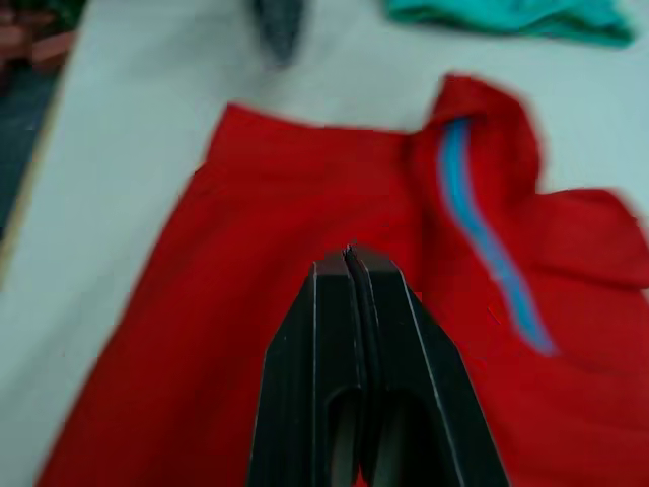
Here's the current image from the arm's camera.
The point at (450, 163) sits 18.3 cm from the camera.
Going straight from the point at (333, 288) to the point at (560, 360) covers 12.3 cm.
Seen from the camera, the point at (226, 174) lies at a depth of 17.8 cm.
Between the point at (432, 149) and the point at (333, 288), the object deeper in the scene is the point at (432, 149).
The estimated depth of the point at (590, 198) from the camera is 19.9 cm.
